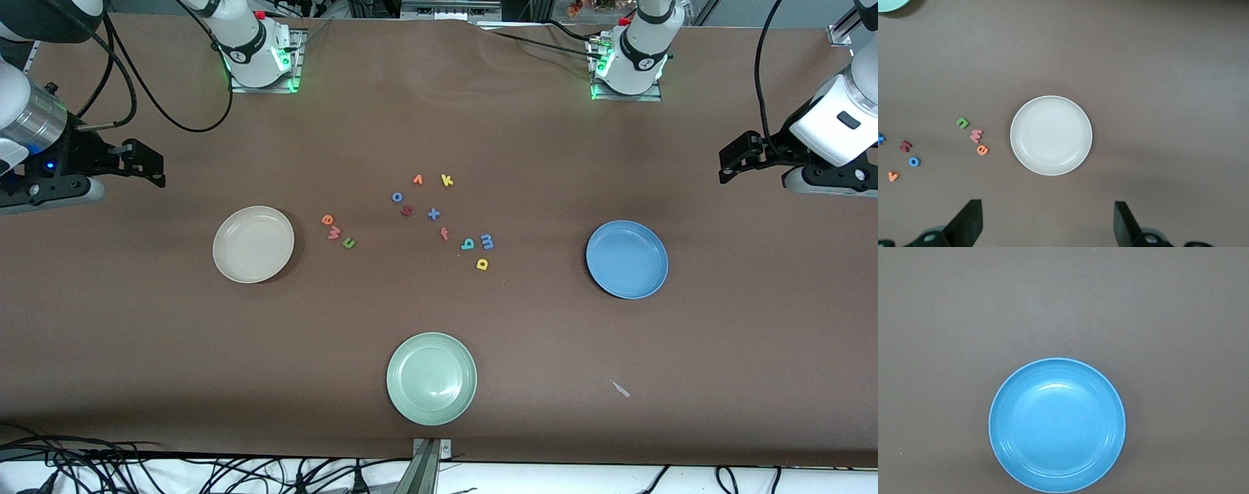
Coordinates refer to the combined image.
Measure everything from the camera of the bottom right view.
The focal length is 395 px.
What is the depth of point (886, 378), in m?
0.589
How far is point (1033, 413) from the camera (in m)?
0.581
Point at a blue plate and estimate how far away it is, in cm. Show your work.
Position in the image: (1058, 425)
Opposite edges: (988, 425), (1125, 425)
Size in pixels = 1125 - 988 = 137 px
True size ~ 19.8 cm
Depth = focal length * true size / size in pixels = 395 * 19.8 / 137 = 57.1 cm
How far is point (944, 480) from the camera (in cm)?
60.4
